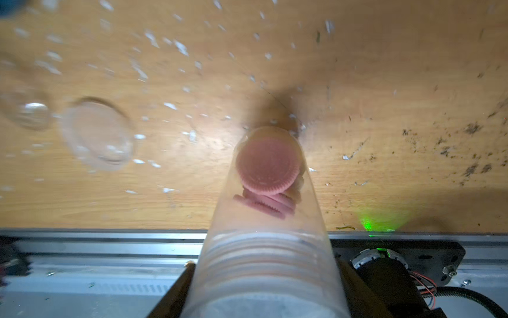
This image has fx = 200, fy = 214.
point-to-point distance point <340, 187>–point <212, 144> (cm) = 14.5
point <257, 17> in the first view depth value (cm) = 15.5
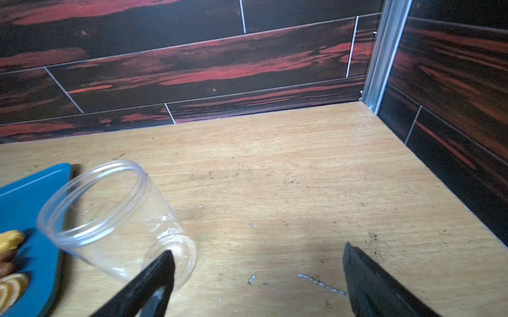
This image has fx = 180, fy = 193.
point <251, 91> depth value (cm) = 44.7
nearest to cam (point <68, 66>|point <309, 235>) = point <309, 235>
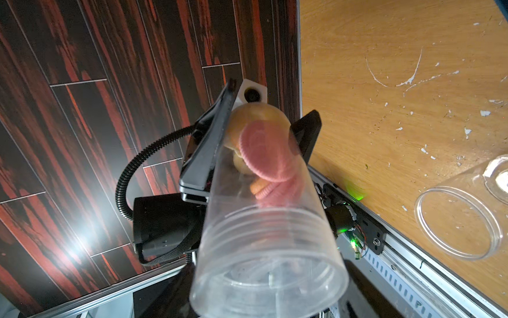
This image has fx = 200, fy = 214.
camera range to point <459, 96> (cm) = 23.3
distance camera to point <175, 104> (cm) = 56.7
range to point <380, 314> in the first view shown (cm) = 6.4
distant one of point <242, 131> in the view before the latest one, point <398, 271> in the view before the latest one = point <242, 131> in the view before the latest one
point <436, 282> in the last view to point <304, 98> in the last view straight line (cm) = 46.9
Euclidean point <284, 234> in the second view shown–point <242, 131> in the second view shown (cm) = 23.5
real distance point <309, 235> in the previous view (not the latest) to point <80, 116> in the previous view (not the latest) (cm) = 62.8
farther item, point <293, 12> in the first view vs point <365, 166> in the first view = point <365, 166> in the first view
